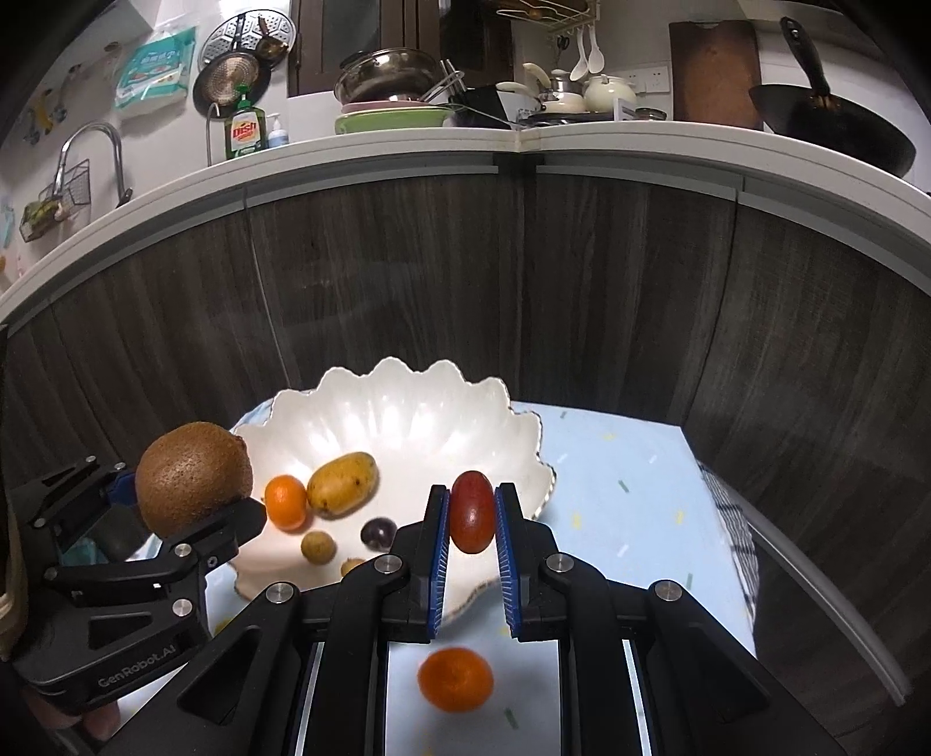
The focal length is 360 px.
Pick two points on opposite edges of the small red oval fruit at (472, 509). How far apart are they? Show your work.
Physical span ≈ 2.8 cm
Endpoints: (472, 470), (472, 555)
Apparent span = 555 - 470 = 85 px
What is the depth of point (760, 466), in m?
0.295
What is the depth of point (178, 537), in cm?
9.7
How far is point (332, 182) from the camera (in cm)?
40.4
